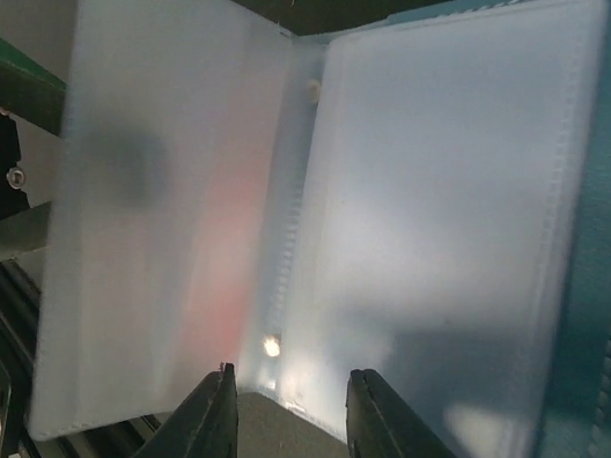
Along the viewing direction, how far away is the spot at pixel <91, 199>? approx. 9.8 cm
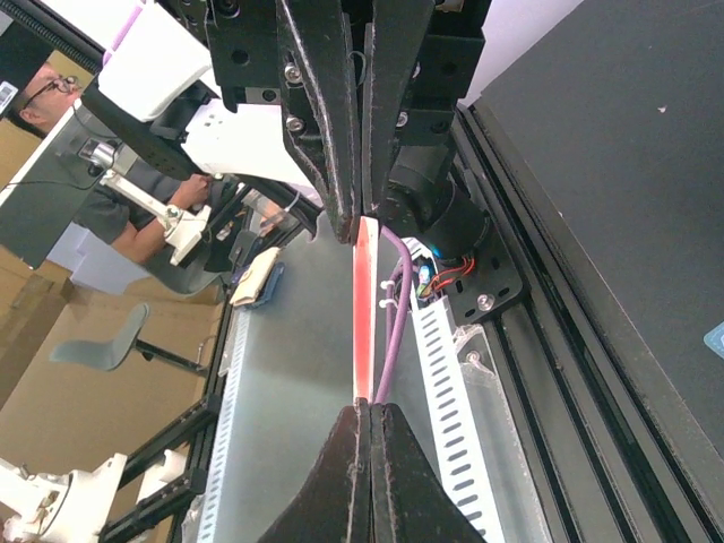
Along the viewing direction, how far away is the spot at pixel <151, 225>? approx. 135.1 cm
